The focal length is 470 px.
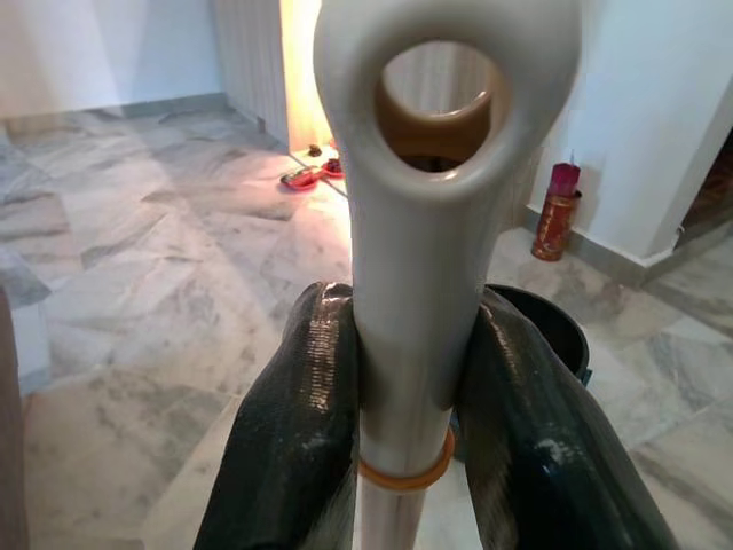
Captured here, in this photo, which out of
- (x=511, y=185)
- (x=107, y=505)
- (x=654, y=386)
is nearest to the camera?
(x=511, y=185)

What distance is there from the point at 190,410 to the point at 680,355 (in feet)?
3.872

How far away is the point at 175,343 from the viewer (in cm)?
114.1

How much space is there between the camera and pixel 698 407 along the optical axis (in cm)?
104.2

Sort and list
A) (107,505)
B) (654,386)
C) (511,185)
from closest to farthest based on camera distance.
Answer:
(511,185) < (107,505) < (654,386)

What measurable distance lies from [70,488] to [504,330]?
1036 millimetres

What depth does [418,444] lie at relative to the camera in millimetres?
94

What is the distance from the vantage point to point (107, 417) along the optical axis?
37.82 inches

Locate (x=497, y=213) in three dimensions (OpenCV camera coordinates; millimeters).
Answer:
(17, -8, 64)

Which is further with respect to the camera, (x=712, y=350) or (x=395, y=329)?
(x=712, y=350)

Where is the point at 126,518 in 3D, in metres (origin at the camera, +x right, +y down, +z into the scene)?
(-0.431, 0.431, 0.822)

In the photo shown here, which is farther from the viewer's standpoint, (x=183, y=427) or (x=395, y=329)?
(x=183, y=427)

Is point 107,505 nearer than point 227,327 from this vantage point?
Yes

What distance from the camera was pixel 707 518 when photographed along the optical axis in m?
0.842

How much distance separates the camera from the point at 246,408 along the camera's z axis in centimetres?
6.4

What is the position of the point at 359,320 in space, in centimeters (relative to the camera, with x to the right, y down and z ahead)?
(-0.2, 0.8, 7.6)

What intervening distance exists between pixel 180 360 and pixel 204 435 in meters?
0.226

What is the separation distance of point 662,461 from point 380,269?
43.31 inches

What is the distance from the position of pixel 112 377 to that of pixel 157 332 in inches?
6.17

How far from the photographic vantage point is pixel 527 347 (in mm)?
72

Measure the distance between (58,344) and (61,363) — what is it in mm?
72

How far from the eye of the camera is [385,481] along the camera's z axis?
0.102 metres

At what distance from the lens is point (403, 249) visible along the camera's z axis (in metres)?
0.062
